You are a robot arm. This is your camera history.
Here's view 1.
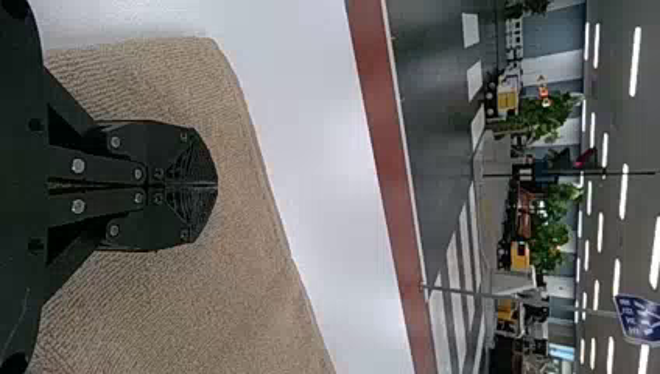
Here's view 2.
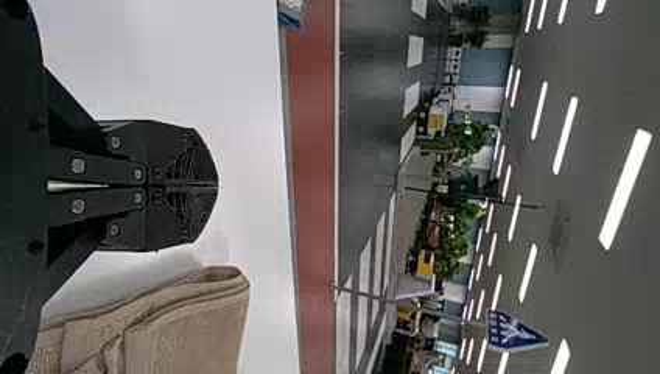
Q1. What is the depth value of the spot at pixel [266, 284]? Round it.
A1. 0.5 metres.

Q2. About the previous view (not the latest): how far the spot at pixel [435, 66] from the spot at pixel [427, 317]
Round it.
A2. 2.9 metres.

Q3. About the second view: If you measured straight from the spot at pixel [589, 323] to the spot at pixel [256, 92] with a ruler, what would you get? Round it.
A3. 4.8 metres.

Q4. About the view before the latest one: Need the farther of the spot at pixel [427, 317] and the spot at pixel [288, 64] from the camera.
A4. The spot at pixel [427, 317].

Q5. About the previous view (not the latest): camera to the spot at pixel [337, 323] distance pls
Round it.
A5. 0.4 metres.

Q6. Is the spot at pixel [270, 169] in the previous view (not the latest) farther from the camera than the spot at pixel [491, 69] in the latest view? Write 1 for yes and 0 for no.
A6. 0

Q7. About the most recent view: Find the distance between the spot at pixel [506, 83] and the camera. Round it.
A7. 13.4 metres.

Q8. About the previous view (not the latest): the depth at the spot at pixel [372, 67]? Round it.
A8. 2.6 metres.

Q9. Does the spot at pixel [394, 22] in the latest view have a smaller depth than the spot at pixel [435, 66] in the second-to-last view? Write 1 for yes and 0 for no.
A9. 0

